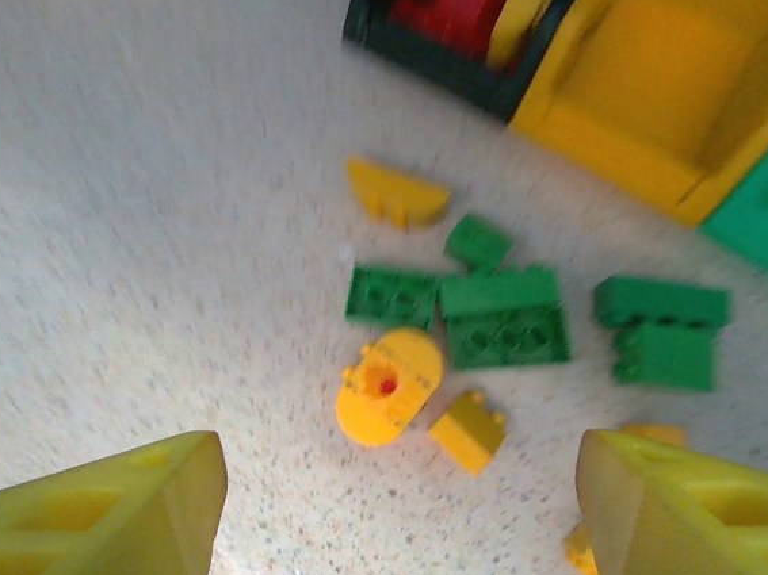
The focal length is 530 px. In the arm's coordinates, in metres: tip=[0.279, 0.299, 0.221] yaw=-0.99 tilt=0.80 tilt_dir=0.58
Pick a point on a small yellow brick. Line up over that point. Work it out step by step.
Small yellow brick: pixel (467, 429)
Where the gripper would land: (401, 452)
Offset right in the image ≈ 0.034 m
Offset up in the image ≈ 0.011 m
Image right, in the arm's axes = (cos(yaw), sin(yaw)) = (cos(-0.99), sin(-0.99)) = (0.549, -0.836)
Image up, in the arm's axes = (-sin(yaw), cos(yaw)) = (0.836, 0.549)
Move = offset right · image right + offset up · image up = 0.034 · (0.549, -0.836) + 0.011 · (0.836, 0.549) = (0.028, -0.022) m
Target = tip + move = (0.279, 0.299) + (0.028, -0.022) = (0.307, 0.277) m
Length of the move = √(0.028² + (-0.022)²) = 0.036 m
Already lined up (within 0.02 m)? 0.036 ≥ 0.02, so no
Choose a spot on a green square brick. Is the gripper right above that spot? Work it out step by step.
Green square brick: pixel (392, 295)
Where the gripper would land: (401, 452)
Offset right in the image ≈ -0.004 m
Offset up in the image ≈ 0.083 m
Image right, in the arm's axes = (cos(yaw), sin(yaw)) = (cos(-0.99), sin(-0.99)) = (0.549, -0.836)
Image up, in the arm's axes = (-sin(yaw), cos(yaw)) = (0.836, 0.549)
Move = offset right · image right + offset up · image up = -0.004 · (0.549, -0.836) + 0.083 · (0.836, 0.549) = (0.067, 0.049) m
Target = tip + move = (0.279, 0.299) + (0.067, 0.049) = (0.346, 0.348) m
Length of the move = √(0.067² + 0.049²) = 0.083 m
Lined up (within 0.02 m)? 0.083 ≥ 0.02, so no
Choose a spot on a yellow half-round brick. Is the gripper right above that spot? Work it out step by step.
Yellow half-round brick: pixel (398, 194)
Where the gripper would land: (401, 452)
Offset right in the image ≈ 0.001 m
Offset up in the image ≈ 0.140 m
Image right, in the arm's axes = (cos(yaw), sin(yaw)) = (cos(-0.99), sin(-0.99)) = (0.549, -0.836)
Image up, in the arm's axes = (-sin(yaw), cos(yaw)) = (0.836, 0.549)
Move = offset right · image right + offset up · image up = 0.001 · (0.549, -0.836) + 0.140 · (0.836, 0.549) = (0.118, 0.076) m
Target = tip + move = (0.279, 0.299) + (0.118, 0.076) = (0.397, 0.375) m
Length of the move = √(0.118² + 0.076²) = 0.140 m
Lined up (within 0.02 m)? 0.140 ≥ 0.02, so no
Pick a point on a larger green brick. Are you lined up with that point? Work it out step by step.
Larger green brick: pixel (503, 318)
Where the gripper would land: (401, 452)
Offset right in the image ≈ 0.057 m
Offset up in the image ≈ 0.069 m
Image right, in the arm's axes = (cos(yaw), sin(yaw)) = (cos(-0.99), sin(-0.99)) = (0.549, -0.836)
Image up, in the arm's axes = (-sin(yaw), cos(yaw)) = (0.836, 0.549)
Move = offset right · image right + offset up · image up = 0.057 · (0.549, -0.836) + 0.069 · (0.836, 0.549) = (0.089, -0.010) m
Target = tip + move = (0.279, 0.299) + (0.089, -0.010) = (0.368, 0.289) m
Length of the move = √(0.089² + (-0.010)²) = 0.090 m
Lined up (within 0.02 m)? 0.090 ≥ 0.02, so no
